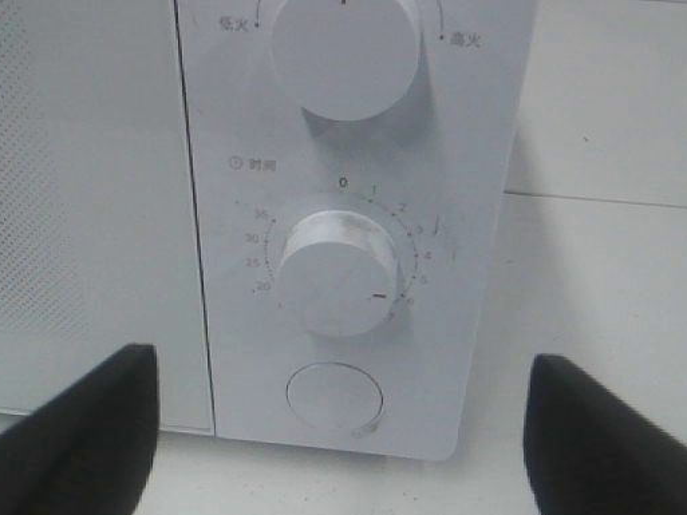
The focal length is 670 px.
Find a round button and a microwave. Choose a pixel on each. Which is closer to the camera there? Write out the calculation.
Round button: pixel (347, 26), depth ≈ 15.6 cm
Microwave: pixel (213, 145), depth ≈ 19.3 cm
Comparison: 15.6 < 19.3
Closer to the camera: round button
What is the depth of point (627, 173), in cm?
48.0
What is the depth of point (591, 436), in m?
0.101
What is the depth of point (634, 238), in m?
0.412
